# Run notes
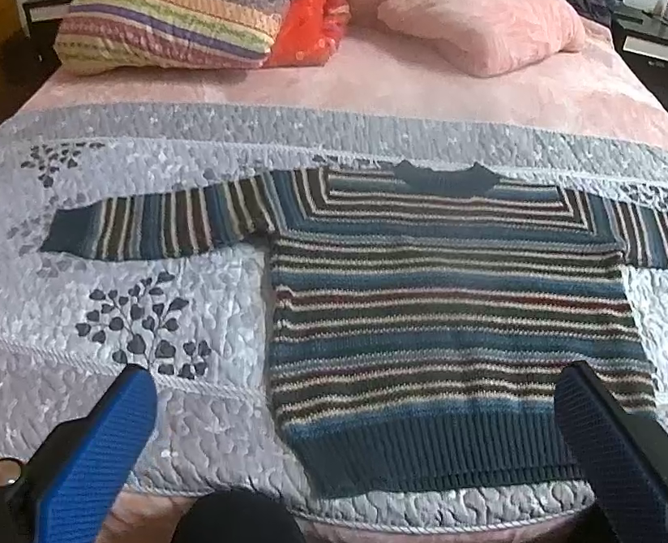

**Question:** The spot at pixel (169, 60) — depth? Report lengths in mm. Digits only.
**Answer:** 1172

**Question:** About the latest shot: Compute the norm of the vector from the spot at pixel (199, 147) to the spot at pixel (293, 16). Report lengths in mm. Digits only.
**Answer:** 506

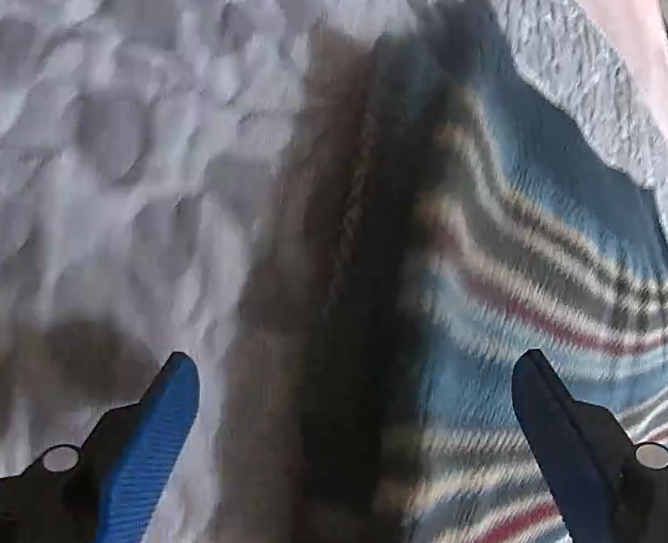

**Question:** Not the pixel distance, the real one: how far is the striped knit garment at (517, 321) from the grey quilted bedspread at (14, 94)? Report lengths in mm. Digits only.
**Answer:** 214

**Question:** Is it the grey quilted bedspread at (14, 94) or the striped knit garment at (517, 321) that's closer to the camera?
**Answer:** grey quilted bedspread

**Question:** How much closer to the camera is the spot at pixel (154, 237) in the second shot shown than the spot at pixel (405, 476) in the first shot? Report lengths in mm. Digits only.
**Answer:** 384

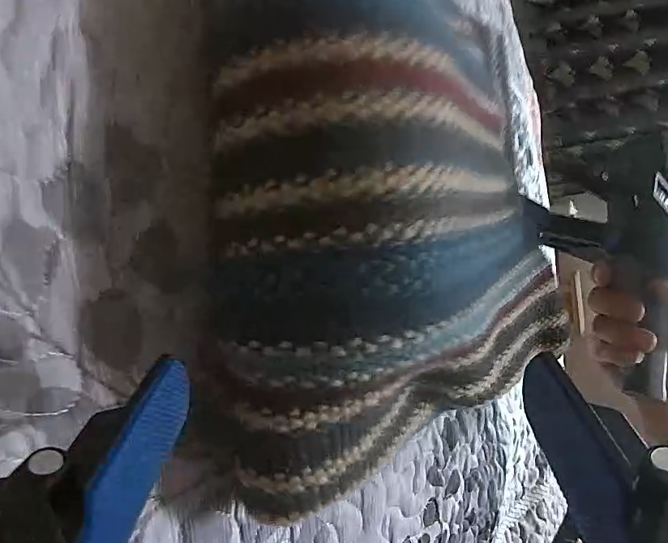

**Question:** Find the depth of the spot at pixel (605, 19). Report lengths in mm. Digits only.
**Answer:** 2111

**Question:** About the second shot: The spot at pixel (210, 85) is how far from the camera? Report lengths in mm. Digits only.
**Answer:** 151

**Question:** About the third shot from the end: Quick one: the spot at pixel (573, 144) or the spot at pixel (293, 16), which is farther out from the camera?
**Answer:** spot at pixel (293, 16)

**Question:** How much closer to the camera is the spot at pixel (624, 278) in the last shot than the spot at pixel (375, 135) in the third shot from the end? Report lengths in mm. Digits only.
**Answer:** 634

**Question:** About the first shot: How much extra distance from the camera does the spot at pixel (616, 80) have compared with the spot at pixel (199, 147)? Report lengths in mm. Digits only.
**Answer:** 345

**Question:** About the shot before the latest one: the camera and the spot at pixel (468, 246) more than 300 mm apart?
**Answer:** nope

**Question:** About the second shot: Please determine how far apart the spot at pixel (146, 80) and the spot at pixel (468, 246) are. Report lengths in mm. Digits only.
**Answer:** 126

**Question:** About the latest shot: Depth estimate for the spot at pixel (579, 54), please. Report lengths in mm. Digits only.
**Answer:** 2207

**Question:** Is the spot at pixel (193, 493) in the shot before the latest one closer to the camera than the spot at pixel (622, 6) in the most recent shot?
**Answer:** yep

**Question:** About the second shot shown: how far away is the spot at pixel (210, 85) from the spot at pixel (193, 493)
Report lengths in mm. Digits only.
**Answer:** 130

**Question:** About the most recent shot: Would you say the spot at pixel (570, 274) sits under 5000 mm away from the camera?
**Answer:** yep

